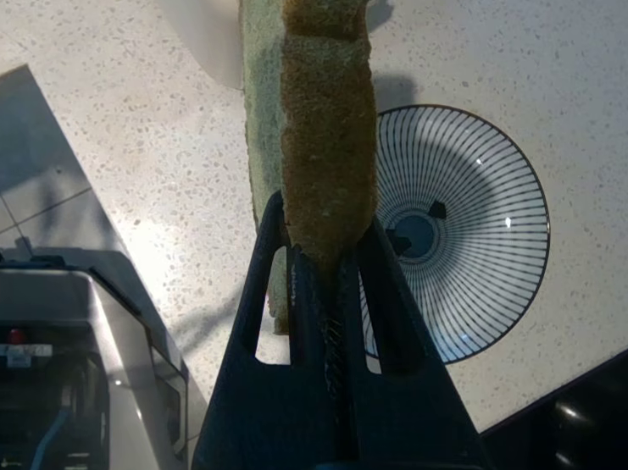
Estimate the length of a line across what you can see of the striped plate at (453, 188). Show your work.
Actual size ≈ 16.6 cm
Endpoints: (417, 105), (514, 324)
Size in the image = √((514 - 417)² + (324 - 105)²) = 240 px
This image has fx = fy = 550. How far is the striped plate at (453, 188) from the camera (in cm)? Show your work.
Distance = focal length × actual size / size in the image = 550 × 16.6 / 240 = 38.0 cm
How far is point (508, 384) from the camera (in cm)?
41.5
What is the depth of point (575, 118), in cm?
40.8
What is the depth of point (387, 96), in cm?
39.0
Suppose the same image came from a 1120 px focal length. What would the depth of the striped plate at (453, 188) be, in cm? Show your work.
Distance = focal length × actual size / size in the image = 1120 × 16.6 / 240 = 77.5 cm
